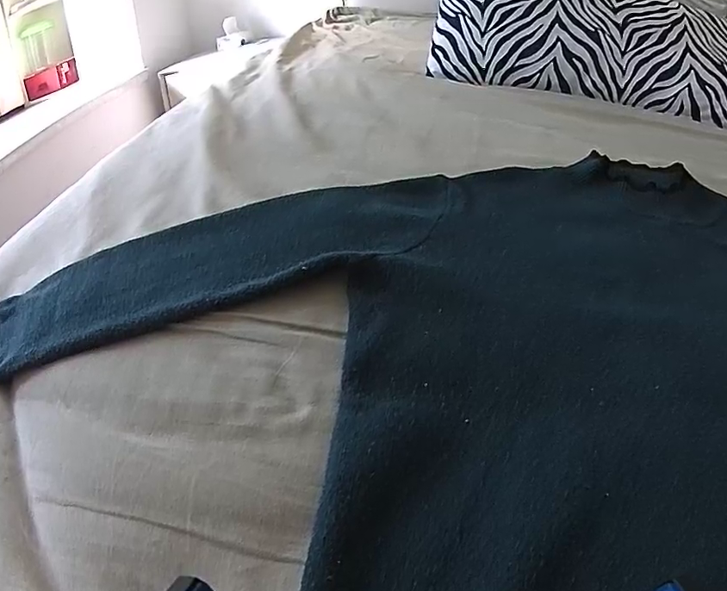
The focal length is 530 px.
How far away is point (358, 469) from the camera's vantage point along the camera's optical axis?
22.0 cm

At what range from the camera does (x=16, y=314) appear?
13.90 inches

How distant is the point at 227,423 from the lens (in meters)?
0.255

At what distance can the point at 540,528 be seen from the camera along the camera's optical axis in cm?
18.6

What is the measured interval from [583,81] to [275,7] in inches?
62.40

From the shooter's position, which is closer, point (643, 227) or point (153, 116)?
point (643, 227)

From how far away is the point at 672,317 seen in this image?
0.944 ft

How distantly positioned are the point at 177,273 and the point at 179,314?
4.8 centimetres

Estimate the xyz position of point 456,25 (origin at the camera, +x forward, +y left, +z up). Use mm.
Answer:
(837, -143, 486)

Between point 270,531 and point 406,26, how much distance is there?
1.547 metres

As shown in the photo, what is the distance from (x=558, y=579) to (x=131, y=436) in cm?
21.9

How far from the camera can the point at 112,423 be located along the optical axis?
263 mm

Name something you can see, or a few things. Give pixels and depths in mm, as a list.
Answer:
- bed (87,484): 232 mm
- zebra-striped pillow (595,45): 767 mm

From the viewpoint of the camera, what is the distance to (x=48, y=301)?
1.165ft

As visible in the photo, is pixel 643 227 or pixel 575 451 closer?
pixel 575 451

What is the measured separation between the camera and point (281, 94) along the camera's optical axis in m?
0.779

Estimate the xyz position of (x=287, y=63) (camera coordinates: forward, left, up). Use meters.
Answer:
(1.029, 0.168, 0.494)

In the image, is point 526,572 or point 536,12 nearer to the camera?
point 526,572
